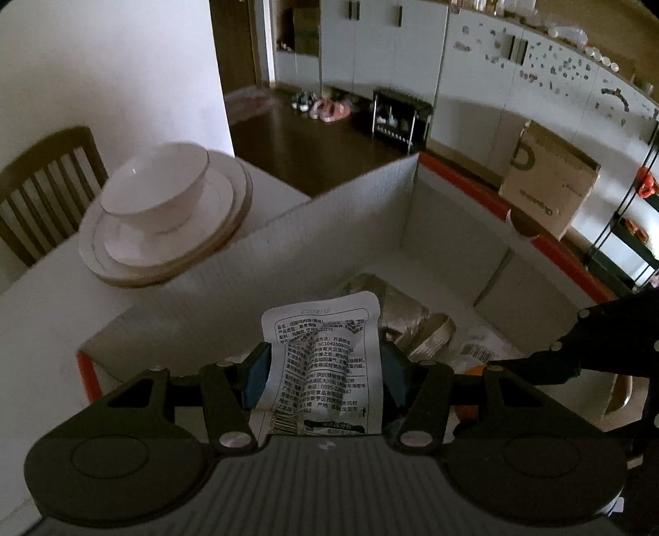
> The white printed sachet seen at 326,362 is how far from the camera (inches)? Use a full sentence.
The white printed sachet seen at 326,362 sits 5.9 in from the camera.
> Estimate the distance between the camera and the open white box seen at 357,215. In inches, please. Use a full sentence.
The z-distance from the camera to the open white box seen at 357,215 is 9.2 in.
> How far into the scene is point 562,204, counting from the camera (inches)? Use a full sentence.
The picture puts point 562,204 at a depth of 46.4 in.
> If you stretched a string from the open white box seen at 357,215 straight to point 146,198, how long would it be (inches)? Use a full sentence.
As the crow flies, the open white box seen at 357,215 to point 146,198 is 7.7 in.
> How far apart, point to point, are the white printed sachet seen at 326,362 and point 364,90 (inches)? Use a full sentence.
Going straight from the white printed sachet seen at 326,362 to point 364,90 covers 88.4 in.
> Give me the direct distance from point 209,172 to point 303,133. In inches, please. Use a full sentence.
The distance from point 209,172 to point 303,133 is 73.6 in.
